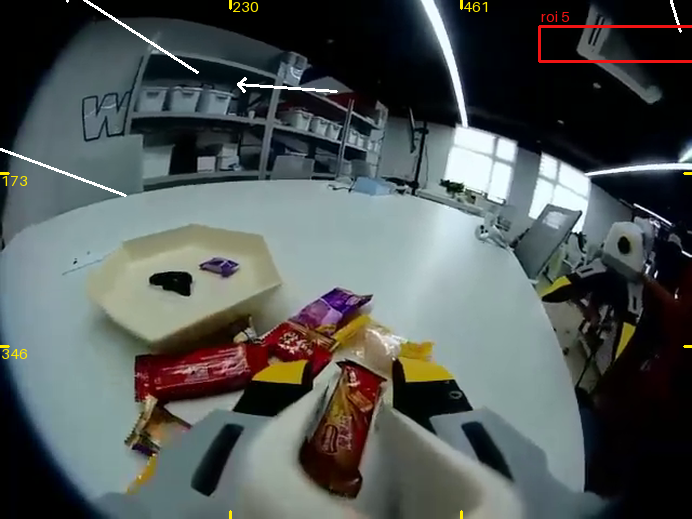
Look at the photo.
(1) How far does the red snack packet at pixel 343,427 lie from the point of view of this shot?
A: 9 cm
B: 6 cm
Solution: A: 9 cm
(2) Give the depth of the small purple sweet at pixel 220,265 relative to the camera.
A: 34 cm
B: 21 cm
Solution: B: 21 cm
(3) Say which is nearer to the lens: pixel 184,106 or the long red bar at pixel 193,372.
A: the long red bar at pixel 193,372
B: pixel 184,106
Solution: A: the long red bar at pixel 193,372
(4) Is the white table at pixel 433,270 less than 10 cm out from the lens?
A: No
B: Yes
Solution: A: No
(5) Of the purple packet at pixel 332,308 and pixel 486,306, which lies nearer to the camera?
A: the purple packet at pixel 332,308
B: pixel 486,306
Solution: A: the purple packet at pixel 332,308
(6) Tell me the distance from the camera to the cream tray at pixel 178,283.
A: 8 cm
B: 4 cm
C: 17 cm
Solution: C: 17 cm
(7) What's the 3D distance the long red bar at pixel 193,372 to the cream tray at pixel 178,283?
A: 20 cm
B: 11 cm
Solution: B: 11 cm
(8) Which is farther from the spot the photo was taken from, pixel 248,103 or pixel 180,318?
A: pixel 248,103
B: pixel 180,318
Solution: A: pixel 248,103
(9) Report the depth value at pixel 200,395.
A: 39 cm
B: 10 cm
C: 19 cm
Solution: B: 10 cm
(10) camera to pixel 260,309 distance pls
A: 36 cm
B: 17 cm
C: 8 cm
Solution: B: 17 cm
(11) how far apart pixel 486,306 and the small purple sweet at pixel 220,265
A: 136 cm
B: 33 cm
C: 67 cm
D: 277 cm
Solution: B: 33 cm
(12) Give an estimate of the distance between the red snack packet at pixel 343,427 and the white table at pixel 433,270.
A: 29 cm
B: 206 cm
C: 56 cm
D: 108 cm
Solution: A: 29 cm
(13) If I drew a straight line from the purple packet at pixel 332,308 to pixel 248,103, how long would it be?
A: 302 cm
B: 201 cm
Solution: A: 302 cm
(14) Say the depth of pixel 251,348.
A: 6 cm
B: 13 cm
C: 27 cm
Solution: B: 13 cm
